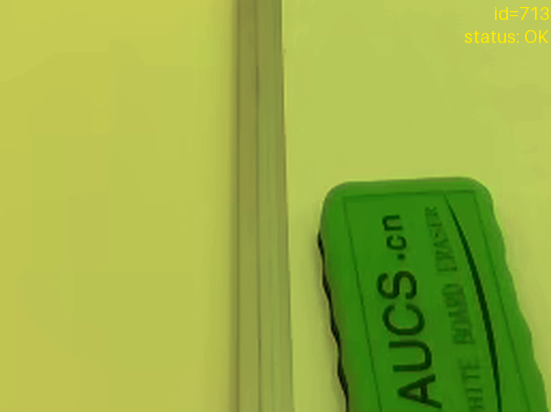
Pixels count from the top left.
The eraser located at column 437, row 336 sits 366mm from the camera.
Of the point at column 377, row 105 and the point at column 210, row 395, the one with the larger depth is the point at column 377, row 105.
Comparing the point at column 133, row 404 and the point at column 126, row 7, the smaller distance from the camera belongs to the point at column 133, row 404.
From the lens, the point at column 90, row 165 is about 431mm away.
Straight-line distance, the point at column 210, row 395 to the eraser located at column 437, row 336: 83mm.
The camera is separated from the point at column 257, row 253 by 412mm.
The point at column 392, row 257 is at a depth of 385mm.
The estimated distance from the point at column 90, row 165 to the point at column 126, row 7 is 91mm.
